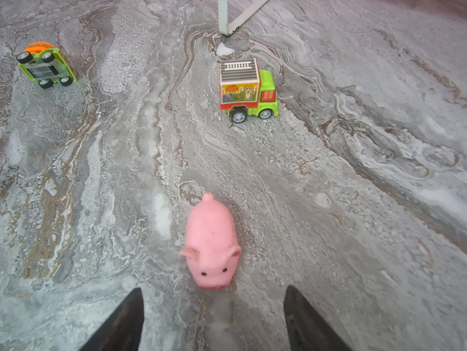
(1) I'm curious how wide the pink pig at pixel (211,251) is. Answer in mm. Reply in plain English.
Solution: Just about 32 millimetres.
